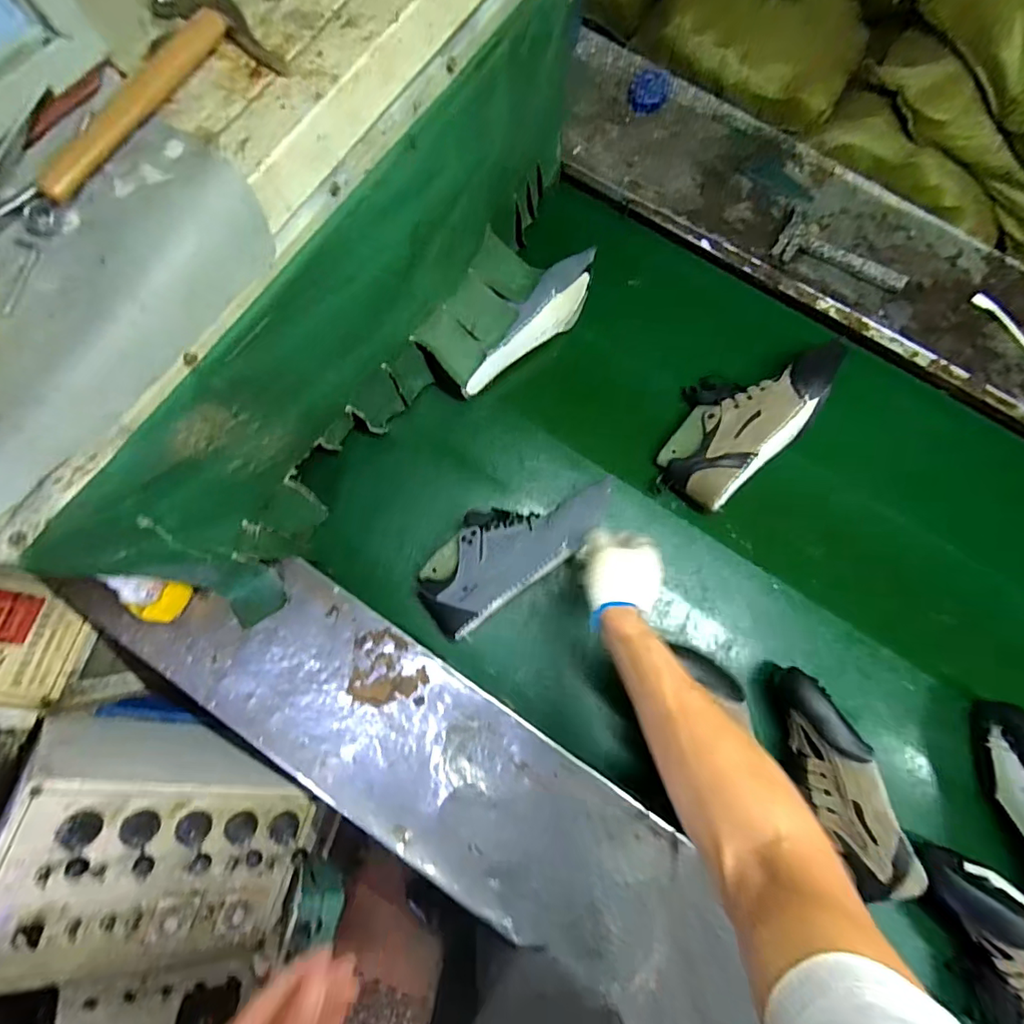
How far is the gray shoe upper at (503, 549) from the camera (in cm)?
71.7
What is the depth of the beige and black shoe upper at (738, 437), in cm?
75.3
